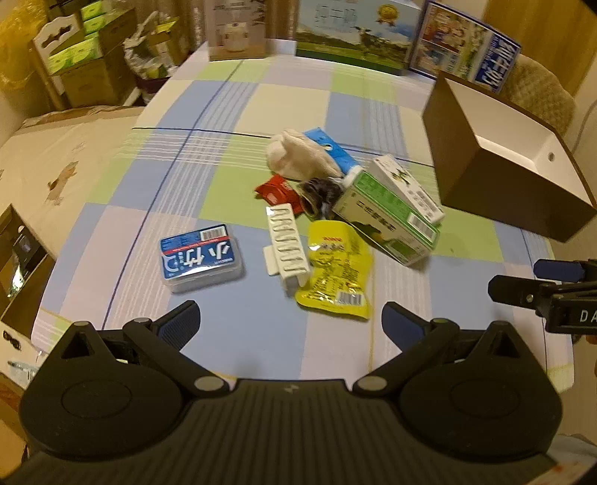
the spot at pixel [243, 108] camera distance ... 46.1 centimetres
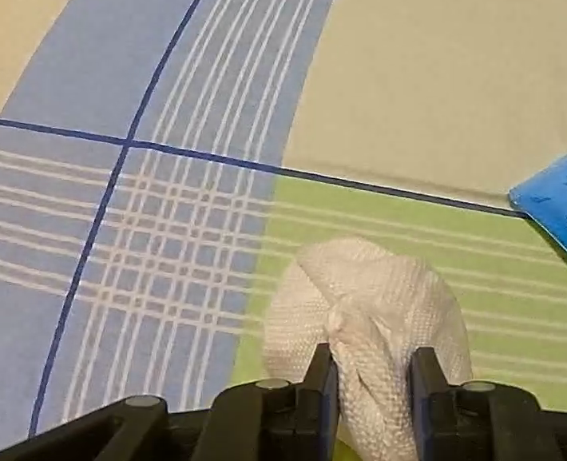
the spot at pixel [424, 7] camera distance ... 31.0 centimetres
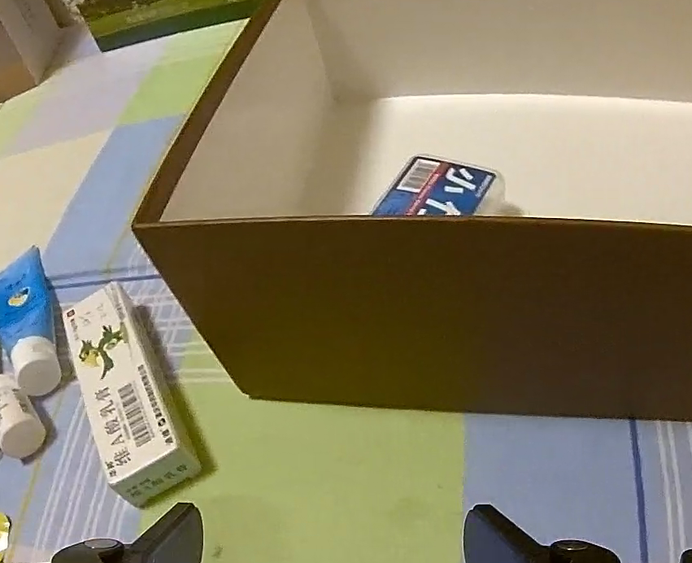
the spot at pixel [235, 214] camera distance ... 27.8 centimetres
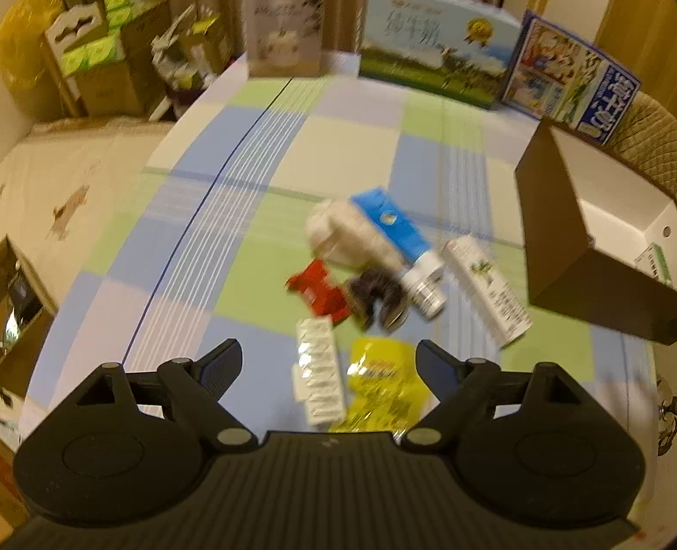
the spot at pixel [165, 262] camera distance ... 32.2 centimetres
